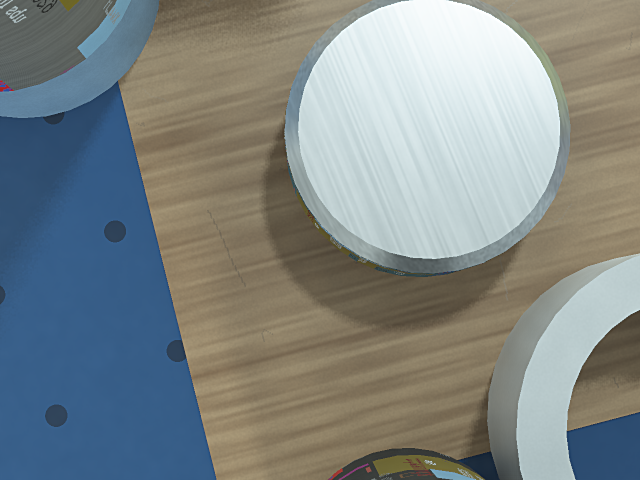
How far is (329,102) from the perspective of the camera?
32.4 cm

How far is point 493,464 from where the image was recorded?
0.352 meters

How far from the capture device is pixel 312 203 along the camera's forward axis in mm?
324

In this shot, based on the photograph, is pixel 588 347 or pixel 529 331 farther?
pixel 529 331

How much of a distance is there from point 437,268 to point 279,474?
0.280 feet

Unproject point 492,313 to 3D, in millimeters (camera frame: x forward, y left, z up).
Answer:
(355, -55, -24)

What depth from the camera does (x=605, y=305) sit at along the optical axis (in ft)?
1.009

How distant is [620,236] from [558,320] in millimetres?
64

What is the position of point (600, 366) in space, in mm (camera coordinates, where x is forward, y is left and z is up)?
(354, -90, -41)

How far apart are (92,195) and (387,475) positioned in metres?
0.135

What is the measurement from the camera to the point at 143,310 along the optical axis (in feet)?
1.161

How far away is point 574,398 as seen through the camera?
0.353 meters

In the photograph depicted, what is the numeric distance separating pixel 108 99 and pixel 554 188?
5.71 inches

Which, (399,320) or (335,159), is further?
(399,320)

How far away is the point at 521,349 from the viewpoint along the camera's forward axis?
32.4cm

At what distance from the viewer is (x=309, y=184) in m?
0.322

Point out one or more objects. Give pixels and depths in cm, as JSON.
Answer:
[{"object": "can", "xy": [426, 135], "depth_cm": 32.3}]

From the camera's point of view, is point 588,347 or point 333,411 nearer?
point 588,347
